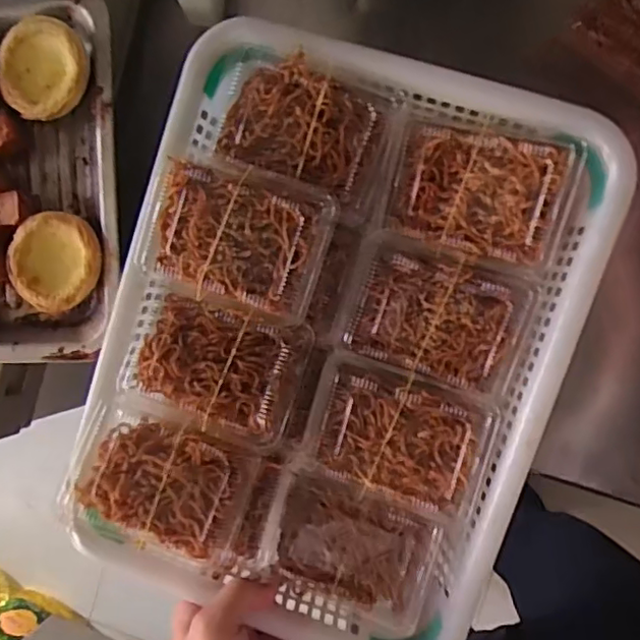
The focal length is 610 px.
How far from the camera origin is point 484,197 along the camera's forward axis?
0.395 meters

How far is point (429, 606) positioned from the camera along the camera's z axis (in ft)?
1.373

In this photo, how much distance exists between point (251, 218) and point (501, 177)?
15.8 centimetres

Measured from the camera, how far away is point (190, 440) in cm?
39.5

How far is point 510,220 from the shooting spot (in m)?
0.391

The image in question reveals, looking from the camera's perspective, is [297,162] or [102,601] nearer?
[297,162]

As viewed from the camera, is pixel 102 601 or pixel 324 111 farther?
pixel 102 601

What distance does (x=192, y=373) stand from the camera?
1.300ft

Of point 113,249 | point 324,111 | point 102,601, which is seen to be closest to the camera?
point 324,111

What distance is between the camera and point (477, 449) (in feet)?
1.308

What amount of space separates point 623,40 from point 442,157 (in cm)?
17.5

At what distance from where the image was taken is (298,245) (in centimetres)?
38.5

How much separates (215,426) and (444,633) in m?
0.199

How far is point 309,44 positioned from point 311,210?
0.104 m

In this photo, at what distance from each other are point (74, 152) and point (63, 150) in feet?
0.038

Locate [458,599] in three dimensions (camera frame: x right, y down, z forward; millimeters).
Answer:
(89, 180, 395)

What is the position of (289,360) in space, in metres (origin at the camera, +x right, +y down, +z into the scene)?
(-0.020, 0.027, 0.404)

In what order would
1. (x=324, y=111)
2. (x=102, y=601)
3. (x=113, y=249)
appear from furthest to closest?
(x=102, y=601), (x=113, y=249), (x=324, y=111)

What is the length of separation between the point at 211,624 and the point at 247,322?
19.0cm

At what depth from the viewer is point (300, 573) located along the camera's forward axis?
1.419 ft

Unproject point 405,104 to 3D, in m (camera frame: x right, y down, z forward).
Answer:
(0.055, -0.139, 0.398)

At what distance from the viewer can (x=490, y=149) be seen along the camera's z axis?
385 mm

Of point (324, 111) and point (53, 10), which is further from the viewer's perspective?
point (53, 10)
